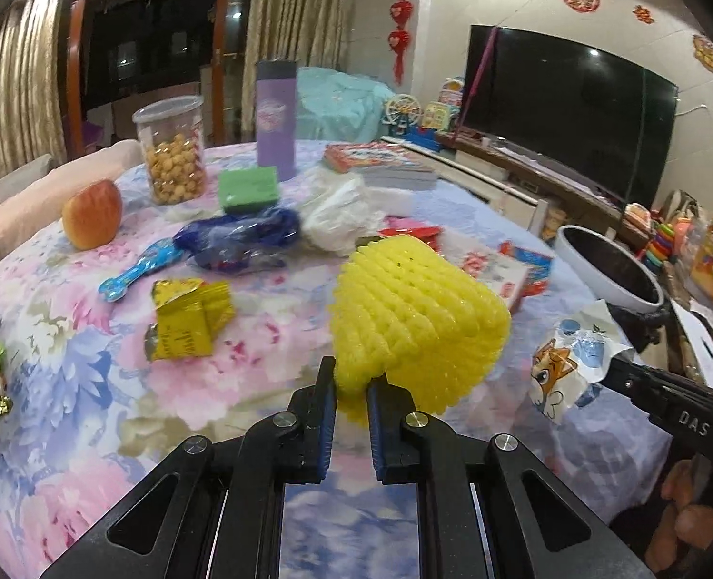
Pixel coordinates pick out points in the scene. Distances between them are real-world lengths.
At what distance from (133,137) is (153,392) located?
398.5cm

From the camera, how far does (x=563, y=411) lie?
0.317ft

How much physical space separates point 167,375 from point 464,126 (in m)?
1.822

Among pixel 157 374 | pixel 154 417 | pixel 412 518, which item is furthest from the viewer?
pixel 157 374

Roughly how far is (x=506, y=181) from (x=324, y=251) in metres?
1.428

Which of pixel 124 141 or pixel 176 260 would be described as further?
pixel 124 141

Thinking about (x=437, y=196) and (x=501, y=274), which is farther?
(x=437, y=196)

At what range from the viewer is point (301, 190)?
1.318ft

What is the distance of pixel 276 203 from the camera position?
226mm

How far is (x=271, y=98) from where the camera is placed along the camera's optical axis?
350 mm

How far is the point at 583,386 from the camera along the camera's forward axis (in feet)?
0.300

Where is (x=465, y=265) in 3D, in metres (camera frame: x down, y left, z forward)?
(-0.019, -0.087, 0.223)

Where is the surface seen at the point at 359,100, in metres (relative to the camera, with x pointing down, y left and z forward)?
(-1.327, -0.031, 1.760)

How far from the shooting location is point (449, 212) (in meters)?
0.394

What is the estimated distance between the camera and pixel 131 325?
18.0 centimetres

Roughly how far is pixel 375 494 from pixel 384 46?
2.769 meters

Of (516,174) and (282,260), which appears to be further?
(516,174)

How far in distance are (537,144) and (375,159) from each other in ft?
4.164

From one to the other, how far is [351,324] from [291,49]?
9.508 ft

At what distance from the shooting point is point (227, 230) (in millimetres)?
204

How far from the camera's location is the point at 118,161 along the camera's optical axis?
1.128 m

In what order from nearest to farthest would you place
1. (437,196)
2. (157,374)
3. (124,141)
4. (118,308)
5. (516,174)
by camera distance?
(157,374) < (118,308) < (437,196) < (516,174) < (124,141)

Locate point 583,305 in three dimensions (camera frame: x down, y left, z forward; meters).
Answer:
(0.017, -0.249, 0.250)
